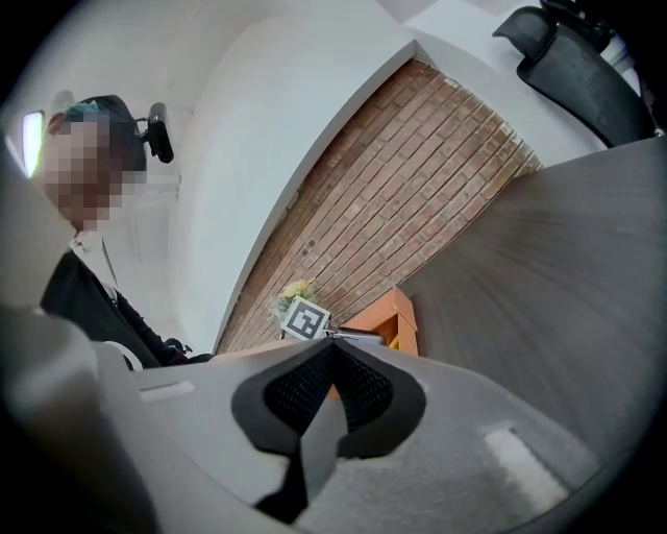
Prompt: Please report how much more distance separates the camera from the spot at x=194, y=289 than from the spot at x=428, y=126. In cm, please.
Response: 96.9 cm

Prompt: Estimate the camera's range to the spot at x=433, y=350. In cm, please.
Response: 24.0 cm

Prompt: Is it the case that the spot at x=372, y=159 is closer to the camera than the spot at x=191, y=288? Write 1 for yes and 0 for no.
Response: 1

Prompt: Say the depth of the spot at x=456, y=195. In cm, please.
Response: 50.6 cm

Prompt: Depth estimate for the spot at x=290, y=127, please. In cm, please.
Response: 56.4 cm

